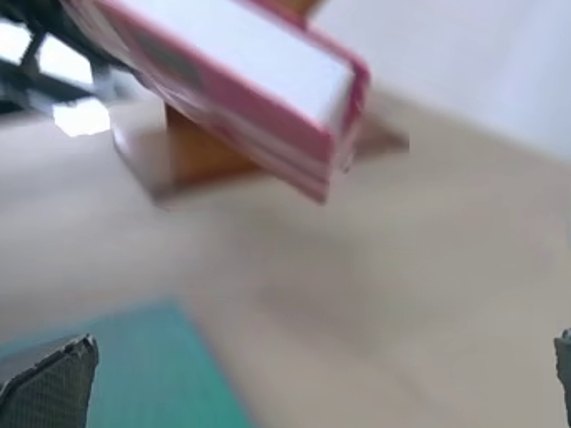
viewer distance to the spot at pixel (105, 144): 29 inches
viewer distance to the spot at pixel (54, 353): 3 inches
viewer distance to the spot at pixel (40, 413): 3 inches
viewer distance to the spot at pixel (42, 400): 3 inches
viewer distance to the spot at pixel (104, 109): 33 inches
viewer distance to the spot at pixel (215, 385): 14 inches
